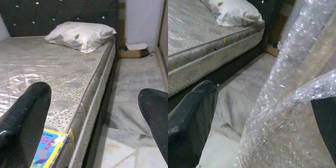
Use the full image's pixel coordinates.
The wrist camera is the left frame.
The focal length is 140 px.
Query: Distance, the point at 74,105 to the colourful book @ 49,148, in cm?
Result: Close to 21.6 centimetres.
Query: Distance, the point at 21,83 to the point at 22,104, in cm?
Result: Close to 83.9 centimetres.
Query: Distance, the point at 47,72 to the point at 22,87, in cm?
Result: Close to 17.6 centimetres.
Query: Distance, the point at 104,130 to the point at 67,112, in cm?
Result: Close to 44.7 centimetres.
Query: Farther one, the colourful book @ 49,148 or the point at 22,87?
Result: The point at 22,87, it's more distant.
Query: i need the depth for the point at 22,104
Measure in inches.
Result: It's roughly 2.8 inches from the lens.
